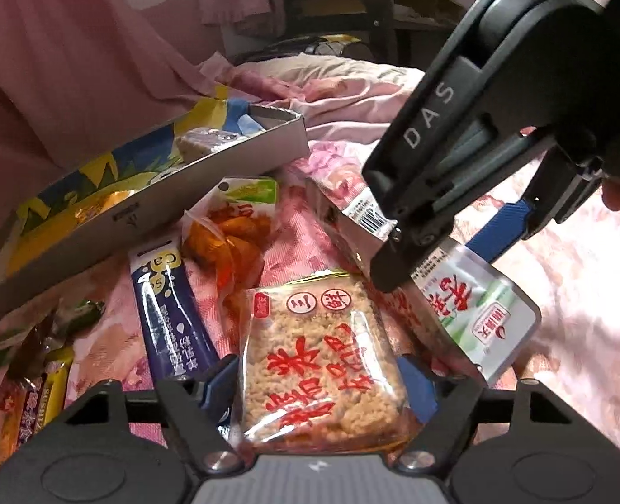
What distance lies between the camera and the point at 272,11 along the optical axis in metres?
0.735

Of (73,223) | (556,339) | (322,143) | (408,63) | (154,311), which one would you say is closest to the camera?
(556,339)

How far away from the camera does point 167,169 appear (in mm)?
353

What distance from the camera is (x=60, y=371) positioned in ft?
0.520

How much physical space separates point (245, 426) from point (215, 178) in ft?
0.634

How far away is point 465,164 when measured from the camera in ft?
0.281

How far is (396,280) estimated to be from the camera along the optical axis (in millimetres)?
146

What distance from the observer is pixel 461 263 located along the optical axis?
0.169 meters

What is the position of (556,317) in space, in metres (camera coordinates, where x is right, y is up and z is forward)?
(0.149, -0.036, 0.160)

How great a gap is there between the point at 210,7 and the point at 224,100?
47.3 cm

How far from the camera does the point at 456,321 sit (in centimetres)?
15.6

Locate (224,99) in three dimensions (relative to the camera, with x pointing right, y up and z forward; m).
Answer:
(-0.123, 0.223, 0.440)

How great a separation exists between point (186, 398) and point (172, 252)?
0.531ft

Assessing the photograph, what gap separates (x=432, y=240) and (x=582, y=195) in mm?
91

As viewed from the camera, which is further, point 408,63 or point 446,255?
point 408,63

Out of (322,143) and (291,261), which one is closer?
(291,261)

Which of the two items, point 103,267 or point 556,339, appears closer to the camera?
point 556,339

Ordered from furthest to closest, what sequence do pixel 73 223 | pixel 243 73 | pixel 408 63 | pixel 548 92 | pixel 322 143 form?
pixel 408 63
pixel 243 73
pixel 322 143
pixel 73 223
pixel 548 92

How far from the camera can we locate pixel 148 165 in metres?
0.387

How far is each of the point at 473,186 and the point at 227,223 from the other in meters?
0.168

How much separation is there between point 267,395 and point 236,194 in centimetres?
15.7

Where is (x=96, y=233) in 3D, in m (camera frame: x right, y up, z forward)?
(-0.161, 0.018, 0.217)

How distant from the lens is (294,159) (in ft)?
0.951
